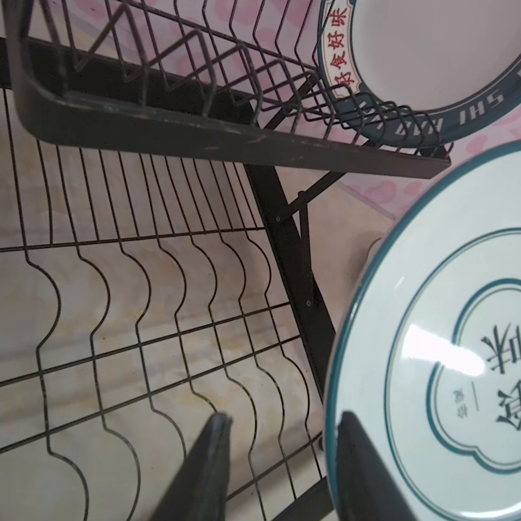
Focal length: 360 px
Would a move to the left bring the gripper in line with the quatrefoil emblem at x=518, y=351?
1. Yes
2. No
2.
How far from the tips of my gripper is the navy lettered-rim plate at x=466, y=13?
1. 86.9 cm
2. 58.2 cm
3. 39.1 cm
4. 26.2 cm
4.
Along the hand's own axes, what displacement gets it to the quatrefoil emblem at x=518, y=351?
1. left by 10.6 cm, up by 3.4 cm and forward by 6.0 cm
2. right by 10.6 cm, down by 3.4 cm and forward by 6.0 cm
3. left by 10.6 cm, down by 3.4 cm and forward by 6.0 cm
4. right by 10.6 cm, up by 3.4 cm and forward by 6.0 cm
2.
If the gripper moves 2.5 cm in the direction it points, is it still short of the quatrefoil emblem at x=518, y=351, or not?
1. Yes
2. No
1.
